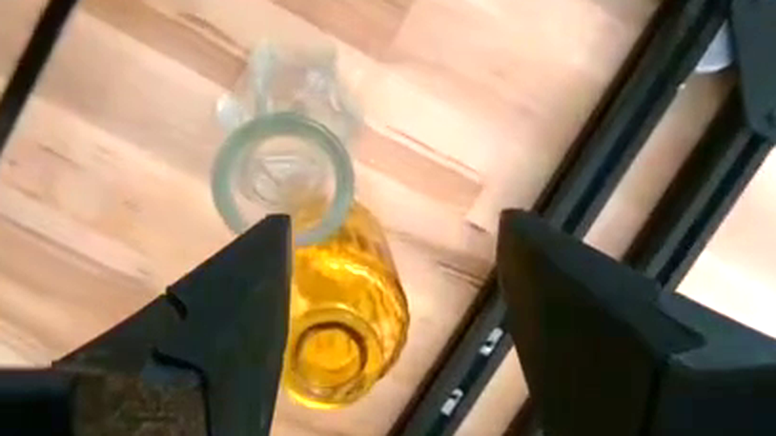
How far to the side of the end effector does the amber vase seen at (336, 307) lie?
left 11 mm
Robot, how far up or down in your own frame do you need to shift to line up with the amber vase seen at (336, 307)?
down 76 mm
